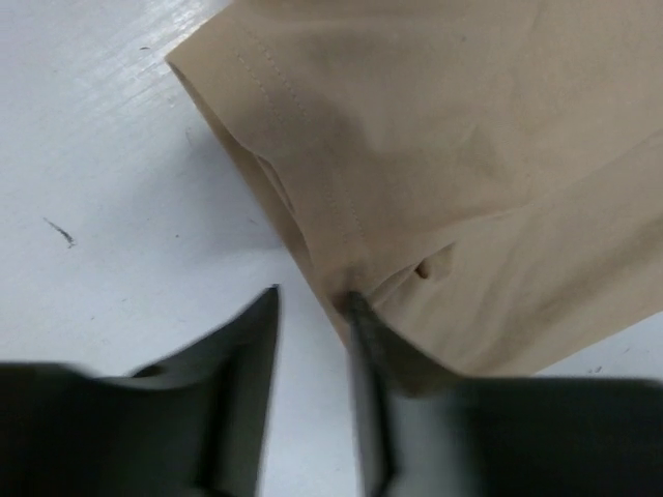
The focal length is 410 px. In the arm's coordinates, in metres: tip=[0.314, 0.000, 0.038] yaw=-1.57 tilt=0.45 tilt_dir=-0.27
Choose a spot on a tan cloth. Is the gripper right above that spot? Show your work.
Tan cloth: at (450, 157)
Going straight down, the gripper lands at: (308, 265)
Gap right in the image ≈ 0.056 m
Gap up in the image ≈ 0.046 m
Image right, in the arm's axes = (cos(yaw), sin(yaw)) = (cos(-1.57), sin(-1.57)) = (0.001, -1.000)
Image up, in the arm's axes = (-sin(yaw), cos(yaw)) = (1.000, 0.001)
Move = gap right · image right + gap up · image up = 0.056 · (0.001, -1.000) + 0.046 · (1.000, 0.001) = (0.046, -0.056) m
Goal = tip + move = (0.314, 0.000) + (0.046, -0.056) = (0.360, -0.056) m
Distance to move = √(0.046² + (-0.056)²) = 0.072 m
Lined up (within 0.02 m)? 0.072 ≥ 0.02, so no
